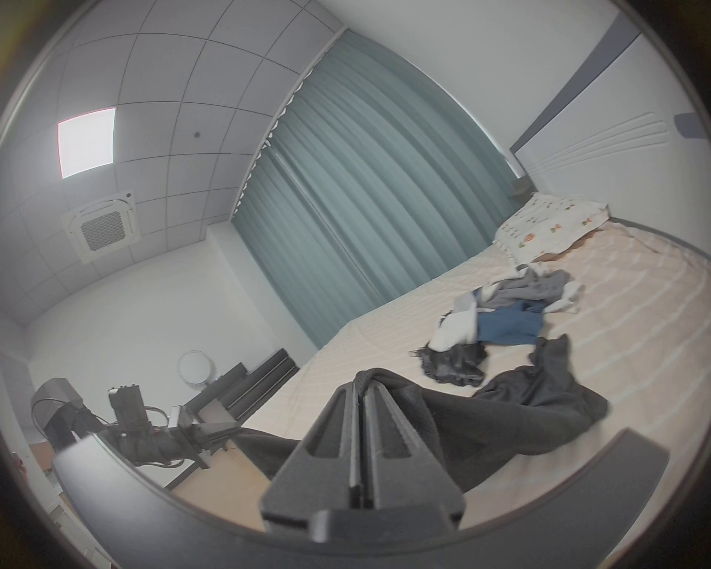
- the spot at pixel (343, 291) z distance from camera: 237 cm
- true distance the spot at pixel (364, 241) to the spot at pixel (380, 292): 58 cm
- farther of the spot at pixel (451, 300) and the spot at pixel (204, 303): the spot at pixel (204, 303)
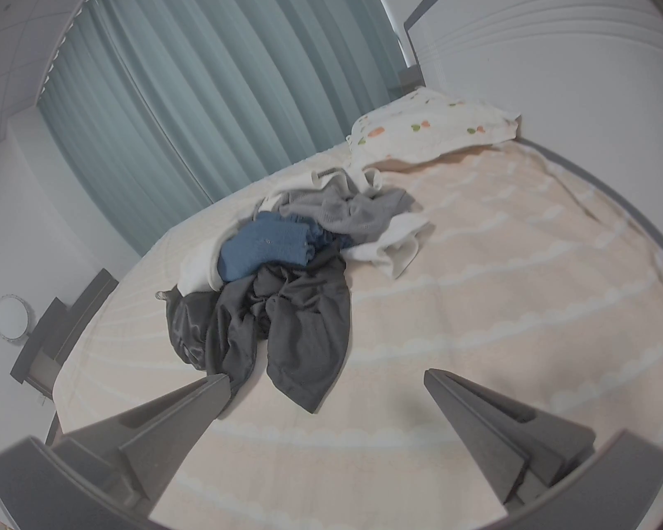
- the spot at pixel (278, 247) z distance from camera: 25 cm
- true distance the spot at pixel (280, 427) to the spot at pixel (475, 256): 28 cm
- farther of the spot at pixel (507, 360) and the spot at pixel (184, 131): the spot at pixel (184, 131)
